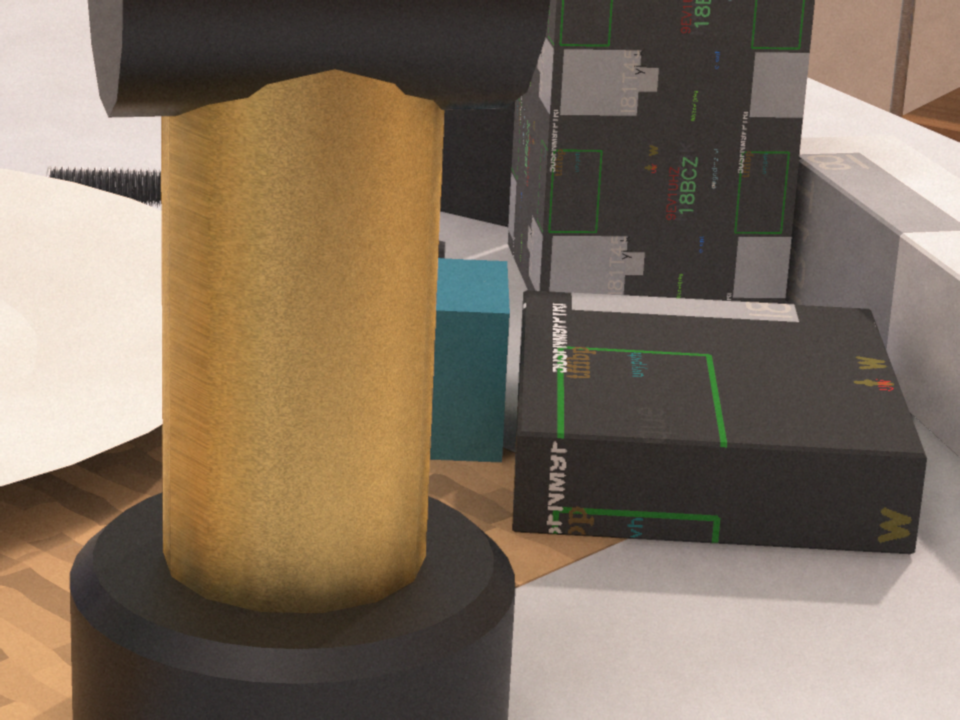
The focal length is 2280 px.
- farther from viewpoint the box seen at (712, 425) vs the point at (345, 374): box seen at (712, 425)
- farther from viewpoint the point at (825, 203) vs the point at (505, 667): point at (825, 203)
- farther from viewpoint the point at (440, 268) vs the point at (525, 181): point at (525, 181)
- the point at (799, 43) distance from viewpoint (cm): 60
